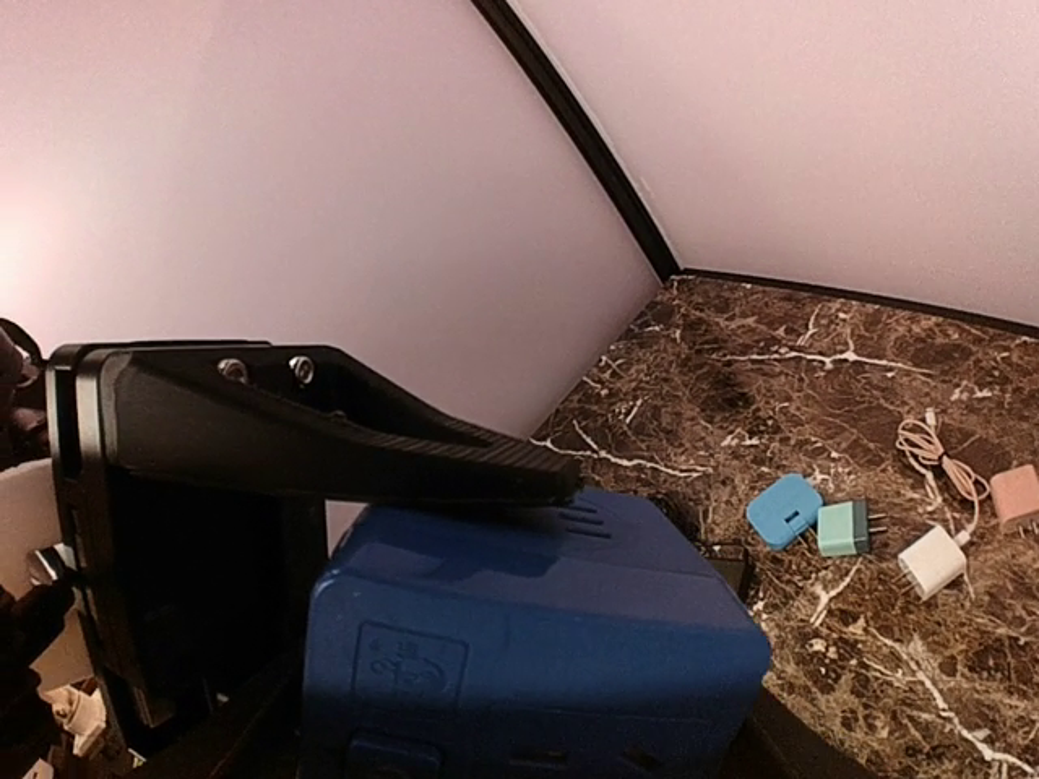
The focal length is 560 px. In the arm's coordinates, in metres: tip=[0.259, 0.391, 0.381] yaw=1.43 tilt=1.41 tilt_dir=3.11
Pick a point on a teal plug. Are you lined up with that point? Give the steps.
Teal plug: pixel (841, 531)
Going straight down, the gripper lands: below the picture
Gap right in the picture ≈ 0.097 m
Gap up in the picture ≈ 0.200 m
Picture right, in the arm's axes = (cos(yaw), sin(yaw)) = (cos(1.43), sin(1.43)) = (0.140, 0.990)
Picture up, in the arm's axes = (-sin(yaw), cos(yaw)) = (-0.990, 0.140)
Move = gap right · picture right + gap up · picture up = 0.097 · (0.140, 0.990) + 0.200 · (-0.990, 0.140) = (-0.184, 0.124) m
Goal = tip + move = (0.259, 0.391) + (-0.184, 0.124) = (0.075, 0.515) m
Distance to move = √((-0.184)² + 0.124²) = 0.222 m
Lined up (within 0.02 m)? 0.222 ≥ 0.02, so no
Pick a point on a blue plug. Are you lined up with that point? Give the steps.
Blue plug: pixel (784, 510)
Going straight down, the gripper lands: below the picture
Gap right in the picture ≈ 0.059 m
Gap up in the picture ≈ 0.253 m
Picture right, in the arm's axes = (cos(yaw), sin(yaw)) = (cos(1.43), sin(1.43)) = (0.140, 0.990)
Picture up, in the arm's axes = (-sin(yaw), cos(yaw)) = (-0.990, 0.140)
Move = gap right · picture right + gap up · picture up = 0.059 · (0.140, 0.990) + 0.253 · (-0.990, 0.140) = (-0.242, 0.094) m
Goal = tip + move = (0.259, 0.391) + (-0.242, 0.094) = (0.017, 0.485) m
Distance to move = √((-0.242)² + 0.094²) = 0.260 m
Lined up (within 0.02 m)? 0.260 ≥ 0.02, so no
